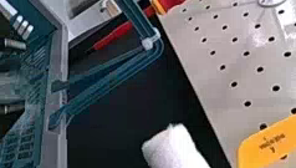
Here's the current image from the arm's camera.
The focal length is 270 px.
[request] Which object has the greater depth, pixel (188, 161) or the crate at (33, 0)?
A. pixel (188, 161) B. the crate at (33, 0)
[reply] B
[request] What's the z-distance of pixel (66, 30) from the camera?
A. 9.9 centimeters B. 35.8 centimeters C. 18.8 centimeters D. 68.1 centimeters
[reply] B
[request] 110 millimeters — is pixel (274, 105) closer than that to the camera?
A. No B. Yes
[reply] A
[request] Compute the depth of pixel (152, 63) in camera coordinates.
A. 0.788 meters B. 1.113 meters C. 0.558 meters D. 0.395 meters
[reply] D
